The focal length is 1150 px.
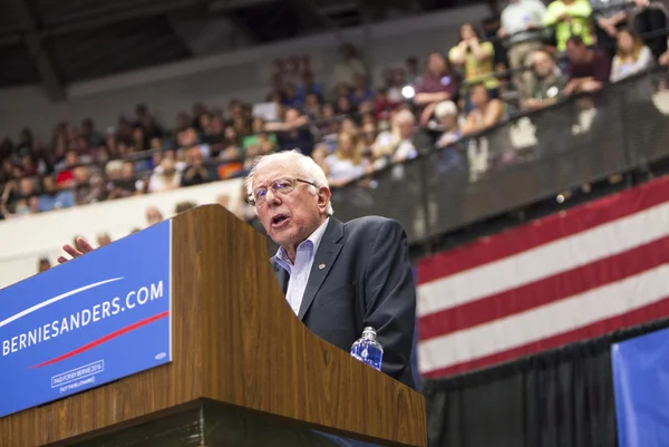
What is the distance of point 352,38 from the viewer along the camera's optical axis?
704 inches

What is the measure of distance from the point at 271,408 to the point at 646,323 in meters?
5.50

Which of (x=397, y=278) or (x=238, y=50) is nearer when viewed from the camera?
(x=397, y=278)

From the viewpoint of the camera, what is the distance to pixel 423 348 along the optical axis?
30.6ft

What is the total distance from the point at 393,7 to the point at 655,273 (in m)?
10.6

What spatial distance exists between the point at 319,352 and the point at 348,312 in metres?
0.66

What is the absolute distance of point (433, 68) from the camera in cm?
1229

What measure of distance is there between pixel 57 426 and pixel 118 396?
0.23 meters

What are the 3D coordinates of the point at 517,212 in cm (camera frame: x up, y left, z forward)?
(9, -144, 907)

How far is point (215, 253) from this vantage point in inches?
103

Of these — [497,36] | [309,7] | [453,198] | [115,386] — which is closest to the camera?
[115,386]

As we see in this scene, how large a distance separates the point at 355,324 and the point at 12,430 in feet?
3.55

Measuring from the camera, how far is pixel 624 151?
28.2ft

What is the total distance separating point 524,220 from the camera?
9008 mm

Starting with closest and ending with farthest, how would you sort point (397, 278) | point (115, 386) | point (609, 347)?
point (115, 386)
point (397, 278)
point (609, 347)

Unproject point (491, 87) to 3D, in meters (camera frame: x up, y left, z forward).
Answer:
(1.29, -1.48, 10.91)

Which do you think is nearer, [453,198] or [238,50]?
[453,198]

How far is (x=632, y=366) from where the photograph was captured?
7465mm

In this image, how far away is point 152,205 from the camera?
478 inches

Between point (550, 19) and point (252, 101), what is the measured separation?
7.94 m

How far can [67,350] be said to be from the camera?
9.05 feet

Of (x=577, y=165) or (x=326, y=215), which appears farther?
(x=577, y=165)

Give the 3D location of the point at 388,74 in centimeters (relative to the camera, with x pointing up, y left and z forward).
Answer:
(204, -74, 1570)
